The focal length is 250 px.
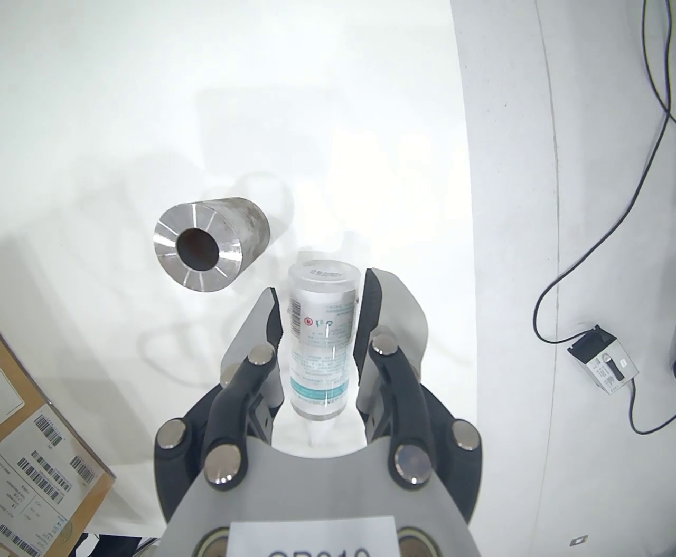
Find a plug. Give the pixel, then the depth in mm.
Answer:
(602, 359), 786 mm

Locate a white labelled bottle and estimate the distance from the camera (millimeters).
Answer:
(319, 343), 111 millimeters

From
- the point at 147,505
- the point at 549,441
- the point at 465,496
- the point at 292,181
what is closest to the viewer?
the point at 465,496

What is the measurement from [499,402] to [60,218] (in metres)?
1.202

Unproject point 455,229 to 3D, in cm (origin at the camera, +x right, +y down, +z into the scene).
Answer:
(7.5, -2.9, 15.3)

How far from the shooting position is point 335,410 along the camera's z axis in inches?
5.29

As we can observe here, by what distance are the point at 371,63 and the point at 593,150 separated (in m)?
0.898

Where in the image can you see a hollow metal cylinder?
[211,243]

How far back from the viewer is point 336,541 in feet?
0.156

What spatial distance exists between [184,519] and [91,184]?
0.594 ft

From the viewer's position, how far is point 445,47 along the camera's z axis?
119 mm

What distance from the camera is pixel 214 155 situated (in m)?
0.140

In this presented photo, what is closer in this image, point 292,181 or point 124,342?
point 292,181

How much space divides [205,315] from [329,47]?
0.570 ft

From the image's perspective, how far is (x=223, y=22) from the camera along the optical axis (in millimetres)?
116

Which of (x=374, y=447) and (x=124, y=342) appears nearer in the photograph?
(x=374, y=447)

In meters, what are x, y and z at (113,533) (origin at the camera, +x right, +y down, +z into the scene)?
(-0.287, 0.337, 0.308)

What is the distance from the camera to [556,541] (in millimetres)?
1227

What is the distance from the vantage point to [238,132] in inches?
5.32

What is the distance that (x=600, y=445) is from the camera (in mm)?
986
